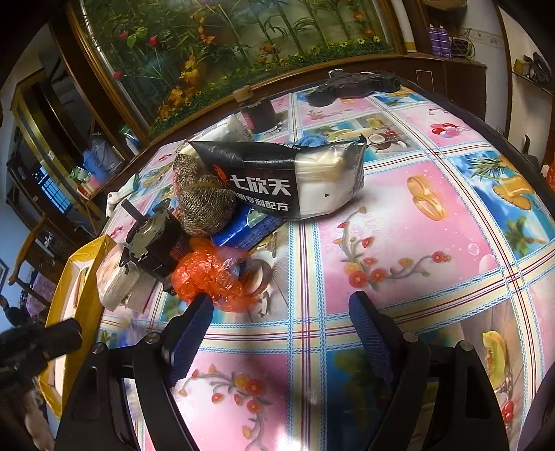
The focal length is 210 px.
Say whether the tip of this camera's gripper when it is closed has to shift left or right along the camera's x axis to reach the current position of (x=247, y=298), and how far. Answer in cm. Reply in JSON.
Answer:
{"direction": "left", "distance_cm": 2.6}

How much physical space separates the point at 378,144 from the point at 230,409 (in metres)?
0.275

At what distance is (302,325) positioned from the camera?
4.81 inches

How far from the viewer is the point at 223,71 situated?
0.950 meters

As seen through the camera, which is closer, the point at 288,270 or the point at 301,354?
the point at 301,354

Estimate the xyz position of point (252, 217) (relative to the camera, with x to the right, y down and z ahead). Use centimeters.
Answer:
(-2.2, -1.6, 16.6)

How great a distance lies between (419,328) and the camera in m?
0.092

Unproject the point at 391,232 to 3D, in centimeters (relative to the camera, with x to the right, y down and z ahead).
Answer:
(7.8, -0.4, 13.7)

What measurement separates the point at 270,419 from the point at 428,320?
106 mm

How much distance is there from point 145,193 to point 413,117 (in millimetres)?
537

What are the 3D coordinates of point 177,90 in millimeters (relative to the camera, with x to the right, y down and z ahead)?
(-647, -923, 982)

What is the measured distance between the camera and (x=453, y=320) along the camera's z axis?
85mm

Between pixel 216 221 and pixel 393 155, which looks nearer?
pixel 216 221

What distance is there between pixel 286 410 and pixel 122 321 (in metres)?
0.208

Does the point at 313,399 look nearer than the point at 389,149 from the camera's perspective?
Yes

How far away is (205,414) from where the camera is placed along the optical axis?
9.9cm

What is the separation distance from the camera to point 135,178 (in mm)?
464

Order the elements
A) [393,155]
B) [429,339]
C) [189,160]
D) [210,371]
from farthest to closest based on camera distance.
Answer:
[393,155] > [189,160] > [210,371] > [429,339]

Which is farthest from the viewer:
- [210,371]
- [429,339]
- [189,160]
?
[189,160]

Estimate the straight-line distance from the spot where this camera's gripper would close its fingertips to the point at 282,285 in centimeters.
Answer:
1.6

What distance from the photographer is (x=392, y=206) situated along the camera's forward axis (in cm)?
15.0

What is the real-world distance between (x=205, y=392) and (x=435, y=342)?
0.145 m

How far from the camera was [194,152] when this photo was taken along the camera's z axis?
0.162 metres

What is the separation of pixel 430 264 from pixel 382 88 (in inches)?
14.47

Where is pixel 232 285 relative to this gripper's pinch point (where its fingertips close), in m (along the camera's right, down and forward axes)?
(-0.034, -0.005, 0.010)

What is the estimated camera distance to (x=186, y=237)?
0.161m

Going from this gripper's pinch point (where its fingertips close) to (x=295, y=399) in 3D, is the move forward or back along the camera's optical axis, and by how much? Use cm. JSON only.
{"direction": "back", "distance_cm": 3.5}
